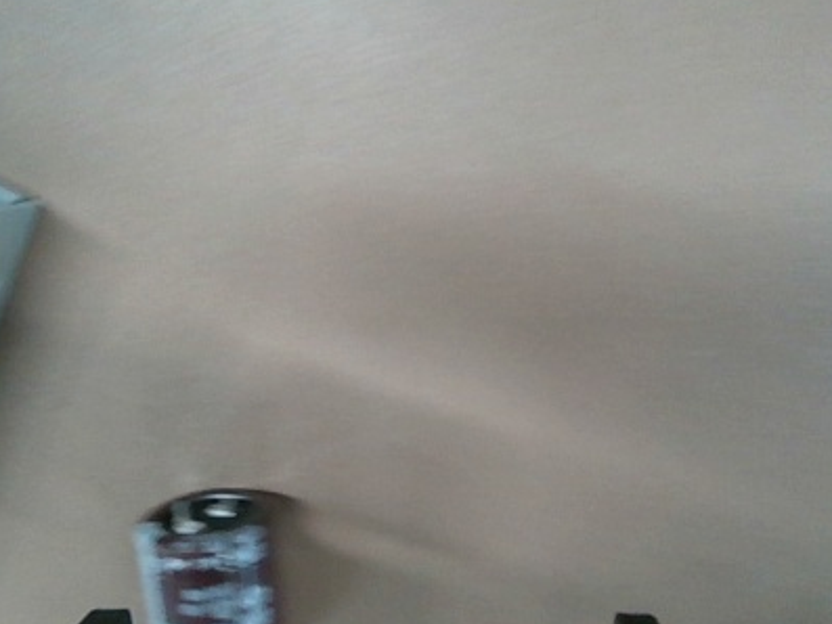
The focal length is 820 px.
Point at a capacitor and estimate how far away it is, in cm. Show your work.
Pixel: (204, 545)
Edge pixels: (147, 608), (279, 608)
Size in pixels = 279 - 147 = 132 px
Real size ≈ 2.9 cm
Depth = focal length · real size / size in pixels = 820 · 2.9 / 132 = 18.0 cm
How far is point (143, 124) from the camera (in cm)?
17.7
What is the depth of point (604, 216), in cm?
17.4
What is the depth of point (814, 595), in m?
0.191
